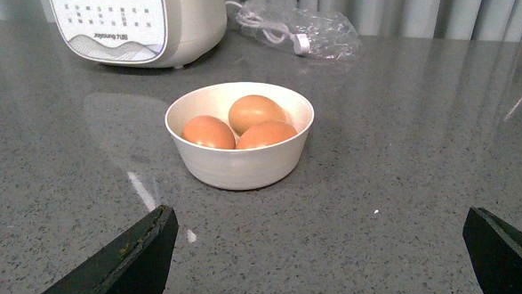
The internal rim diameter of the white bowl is 111 millimeters.
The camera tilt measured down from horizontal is 32 deg.
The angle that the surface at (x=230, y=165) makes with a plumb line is 16 deg.
